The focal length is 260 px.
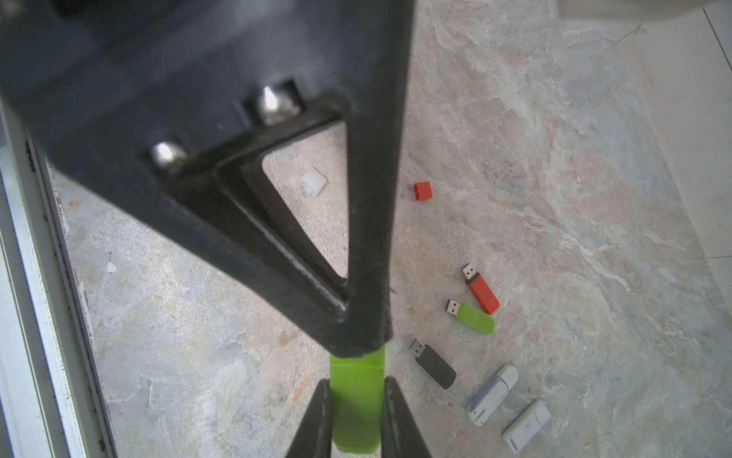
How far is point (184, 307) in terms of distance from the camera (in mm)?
216

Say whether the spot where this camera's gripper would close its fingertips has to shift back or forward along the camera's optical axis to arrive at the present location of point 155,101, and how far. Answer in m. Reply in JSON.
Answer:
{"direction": "back", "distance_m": 0.051}

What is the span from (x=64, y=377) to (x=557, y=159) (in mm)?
535

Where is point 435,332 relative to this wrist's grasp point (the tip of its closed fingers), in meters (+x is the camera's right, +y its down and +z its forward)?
(0.082, 0.035, 0.169)

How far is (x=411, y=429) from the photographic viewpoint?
0.067 metres

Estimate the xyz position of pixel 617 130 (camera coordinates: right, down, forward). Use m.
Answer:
(0.368, -0.147, 0.360)

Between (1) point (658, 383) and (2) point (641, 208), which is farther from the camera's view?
(2) point (641, 208)

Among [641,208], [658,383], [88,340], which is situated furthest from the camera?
[641,208]

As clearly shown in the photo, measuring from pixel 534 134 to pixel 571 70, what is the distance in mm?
122

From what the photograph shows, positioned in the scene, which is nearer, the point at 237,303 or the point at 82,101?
the point at 82,101

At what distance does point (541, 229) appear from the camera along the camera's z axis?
31.1cm

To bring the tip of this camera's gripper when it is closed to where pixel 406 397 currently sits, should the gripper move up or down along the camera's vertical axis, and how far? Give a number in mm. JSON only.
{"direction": "down", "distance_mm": 88}

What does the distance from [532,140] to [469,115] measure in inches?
3.55

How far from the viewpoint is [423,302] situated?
0.871 feet

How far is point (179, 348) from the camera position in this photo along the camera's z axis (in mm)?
211

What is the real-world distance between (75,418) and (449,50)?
19.42 inches

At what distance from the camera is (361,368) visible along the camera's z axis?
8.2 cm

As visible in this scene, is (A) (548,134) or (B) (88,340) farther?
(A) (548,134)

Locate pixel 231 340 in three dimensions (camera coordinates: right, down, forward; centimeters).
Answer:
(-10.6, 7.8, 22.0)

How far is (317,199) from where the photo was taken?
257mm

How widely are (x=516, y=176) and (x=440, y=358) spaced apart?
22.4 centimetres

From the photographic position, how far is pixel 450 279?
27.6 cm

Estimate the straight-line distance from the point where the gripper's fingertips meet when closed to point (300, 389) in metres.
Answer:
0.157

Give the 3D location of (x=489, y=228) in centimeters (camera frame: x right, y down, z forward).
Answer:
(15.5, -1.5, 29.7)

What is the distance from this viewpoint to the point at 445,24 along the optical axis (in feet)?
1.080

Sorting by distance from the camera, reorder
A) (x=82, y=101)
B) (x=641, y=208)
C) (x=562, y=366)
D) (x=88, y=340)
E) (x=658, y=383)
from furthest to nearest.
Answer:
(x=641, y=208)
(x=658, y=383)
(x=562, y=366)
(x=88, y=340)
(x=82, y=101)

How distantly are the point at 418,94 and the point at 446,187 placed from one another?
110 mm
